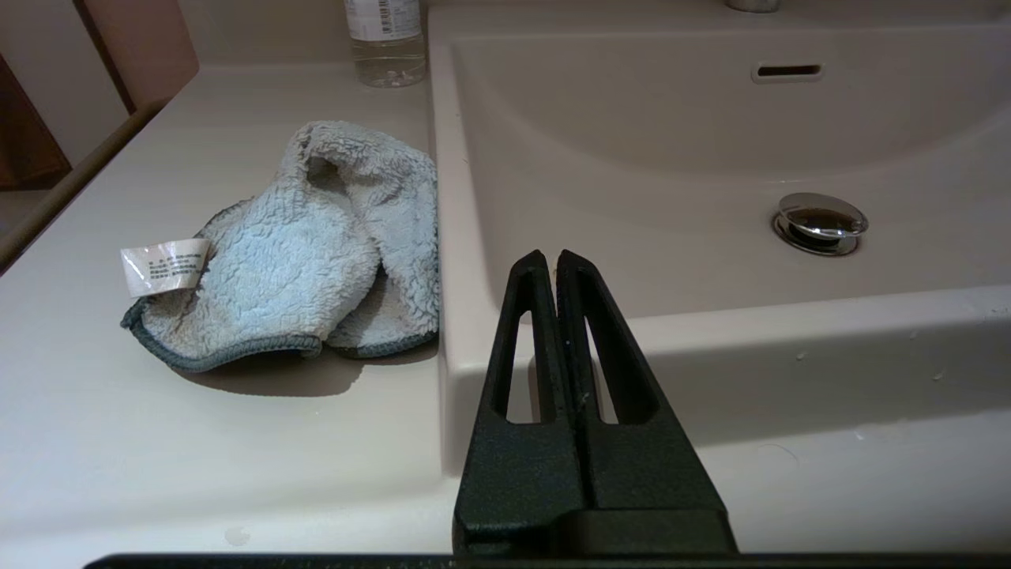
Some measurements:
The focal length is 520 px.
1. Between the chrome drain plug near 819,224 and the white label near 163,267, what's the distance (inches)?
16.7 inches.
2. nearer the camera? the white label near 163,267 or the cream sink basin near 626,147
The white label.
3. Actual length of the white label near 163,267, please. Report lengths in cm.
3.1 centimetres.
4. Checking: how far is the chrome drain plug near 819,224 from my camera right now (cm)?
39.1 centimetres.
